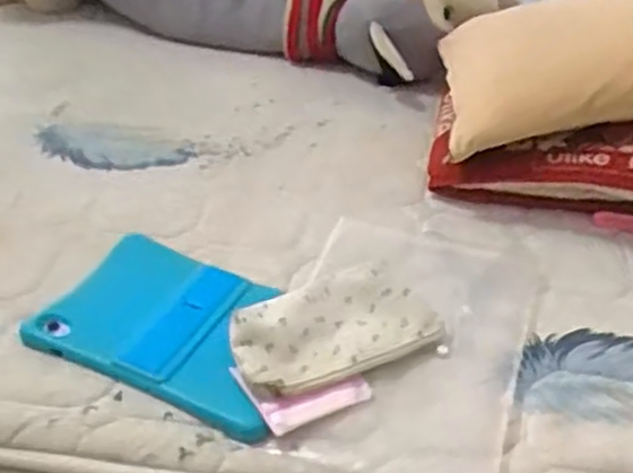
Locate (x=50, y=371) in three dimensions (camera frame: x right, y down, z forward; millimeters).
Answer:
(-246, 126, 749)

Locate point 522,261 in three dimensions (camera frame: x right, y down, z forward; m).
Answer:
(0.230, 0.028, 0.880)

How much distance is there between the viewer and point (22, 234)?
0.93 metres

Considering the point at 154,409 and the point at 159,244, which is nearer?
the point at 154,409

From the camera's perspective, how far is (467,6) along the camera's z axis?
1.49 metres

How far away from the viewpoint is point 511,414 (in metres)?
0.71

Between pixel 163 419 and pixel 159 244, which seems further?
pixel 159 244

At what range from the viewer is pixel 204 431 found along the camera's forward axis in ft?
2.28

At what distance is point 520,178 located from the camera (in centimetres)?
96.5

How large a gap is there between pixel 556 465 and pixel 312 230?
1.264 feet

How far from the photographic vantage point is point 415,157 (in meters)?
1.08

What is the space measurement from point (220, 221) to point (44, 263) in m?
0.20

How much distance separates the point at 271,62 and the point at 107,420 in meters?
0.94

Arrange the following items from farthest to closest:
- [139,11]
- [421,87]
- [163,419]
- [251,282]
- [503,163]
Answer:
1. [139,11]
2. [421,87]
3. [503,163]
4. [251,282]
5. [163,419]

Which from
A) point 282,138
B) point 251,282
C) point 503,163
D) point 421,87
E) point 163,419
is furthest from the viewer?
point 421,87

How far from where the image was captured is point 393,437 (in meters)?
0.69

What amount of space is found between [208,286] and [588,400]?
1.277 ft

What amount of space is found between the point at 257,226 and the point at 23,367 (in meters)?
0.30

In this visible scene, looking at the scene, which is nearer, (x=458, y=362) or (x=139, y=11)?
(x=458, y=362)

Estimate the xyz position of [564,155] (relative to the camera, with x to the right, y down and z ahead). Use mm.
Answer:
(295, -97, 935)

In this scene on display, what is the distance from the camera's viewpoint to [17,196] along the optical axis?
3.212 ft

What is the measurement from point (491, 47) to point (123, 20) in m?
0.74

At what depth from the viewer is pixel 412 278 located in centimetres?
82.2
